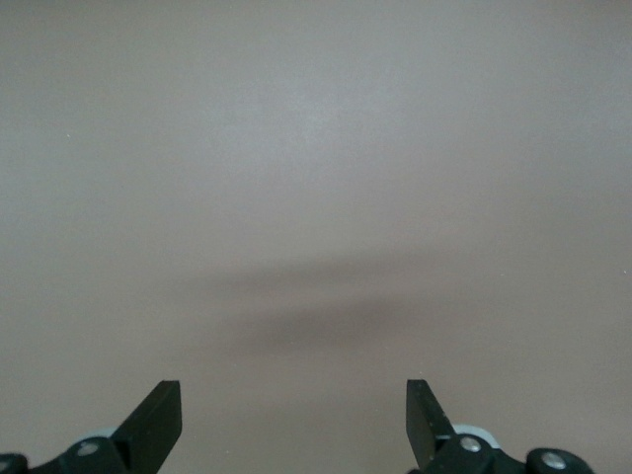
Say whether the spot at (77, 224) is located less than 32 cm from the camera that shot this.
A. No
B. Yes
A. No
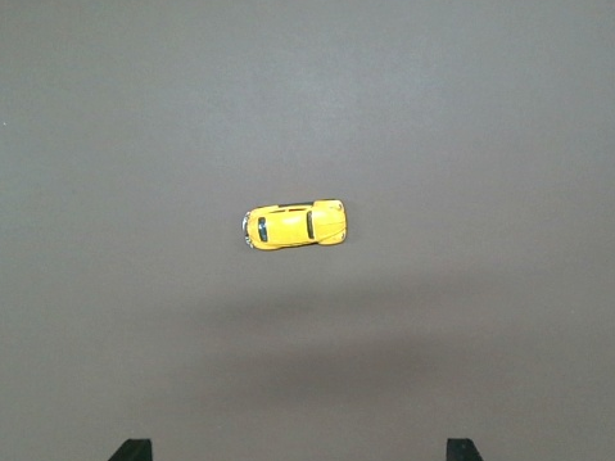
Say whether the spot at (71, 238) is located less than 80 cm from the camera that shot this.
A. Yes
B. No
A. Yes
